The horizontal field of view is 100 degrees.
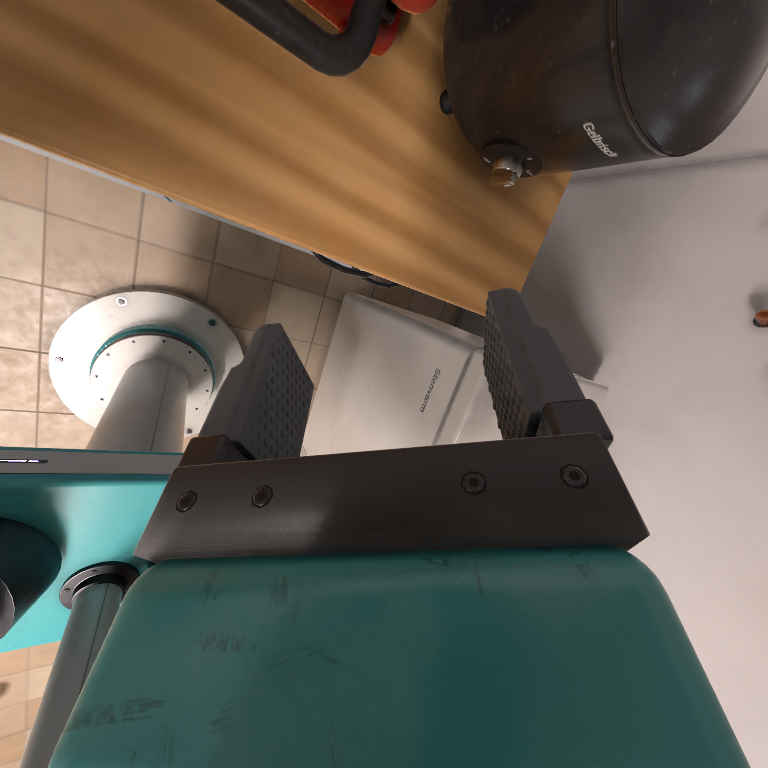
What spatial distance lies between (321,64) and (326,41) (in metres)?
0.012

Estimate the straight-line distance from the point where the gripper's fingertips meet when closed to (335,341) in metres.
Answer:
1.188

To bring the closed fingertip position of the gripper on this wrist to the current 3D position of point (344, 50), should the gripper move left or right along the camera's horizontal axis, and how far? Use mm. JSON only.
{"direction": "left", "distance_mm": 29}

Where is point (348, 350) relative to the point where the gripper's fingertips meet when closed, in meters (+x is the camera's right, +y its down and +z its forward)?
(-0.132, -0.107, 1.050)

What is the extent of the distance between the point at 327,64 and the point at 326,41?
11mm

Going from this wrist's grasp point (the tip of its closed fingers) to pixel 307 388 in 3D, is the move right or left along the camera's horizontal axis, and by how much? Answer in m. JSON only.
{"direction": "left", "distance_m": 0.035}

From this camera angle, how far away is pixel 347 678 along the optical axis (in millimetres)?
45

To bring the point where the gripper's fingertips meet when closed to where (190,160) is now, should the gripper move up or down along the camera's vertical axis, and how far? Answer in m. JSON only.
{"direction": "up", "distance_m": 0.178}

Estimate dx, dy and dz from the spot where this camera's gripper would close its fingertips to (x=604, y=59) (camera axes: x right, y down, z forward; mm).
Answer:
(152, -210, 93)

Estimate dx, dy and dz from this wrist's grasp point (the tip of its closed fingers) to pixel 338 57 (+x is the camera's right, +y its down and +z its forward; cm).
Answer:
(-3.3, -21.0, 9.2)

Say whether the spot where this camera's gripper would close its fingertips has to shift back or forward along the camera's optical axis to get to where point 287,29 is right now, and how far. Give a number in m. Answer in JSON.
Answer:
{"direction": "forward", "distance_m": 0.076}

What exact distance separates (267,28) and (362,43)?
0.208ft

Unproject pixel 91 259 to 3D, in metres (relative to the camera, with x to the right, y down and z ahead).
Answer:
(-0.850, -0.362, 0.933)

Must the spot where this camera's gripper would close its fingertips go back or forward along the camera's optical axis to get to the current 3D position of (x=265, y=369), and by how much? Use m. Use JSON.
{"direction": "back", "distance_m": 0.023}

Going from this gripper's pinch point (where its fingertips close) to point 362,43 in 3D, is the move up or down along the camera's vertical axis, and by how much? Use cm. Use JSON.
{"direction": "up", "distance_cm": 22.2}

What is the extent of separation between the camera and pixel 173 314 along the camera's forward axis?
104.0cm

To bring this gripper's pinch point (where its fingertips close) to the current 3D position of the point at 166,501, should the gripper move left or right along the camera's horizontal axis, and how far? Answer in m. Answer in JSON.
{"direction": "left", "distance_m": 0.050}

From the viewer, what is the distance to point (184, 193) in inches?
11.26

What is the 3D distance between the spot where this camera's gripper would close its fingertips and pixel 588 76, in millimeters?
279

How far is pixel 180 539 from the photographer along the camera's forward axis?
0.065m
